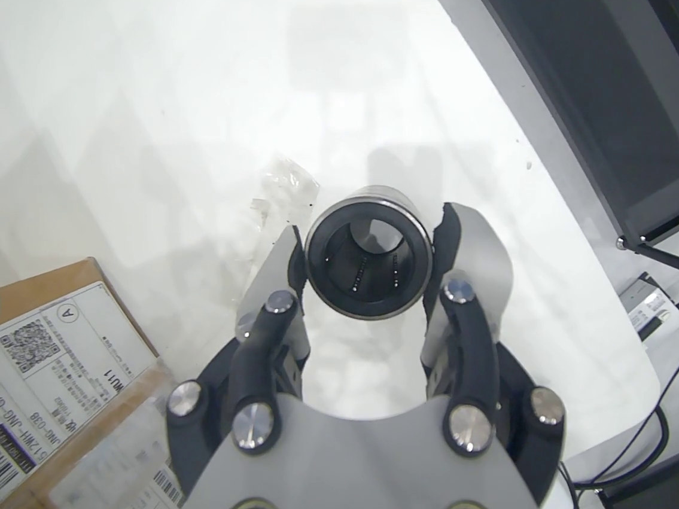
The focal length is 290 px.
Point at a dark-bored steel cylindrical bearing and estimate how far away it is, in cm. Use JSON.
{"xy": [366, 272], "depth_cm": 12.8}
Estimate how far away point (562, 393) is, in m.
0.18
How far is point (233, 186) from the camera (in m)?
0.18
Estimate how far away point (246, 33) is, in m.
0.16
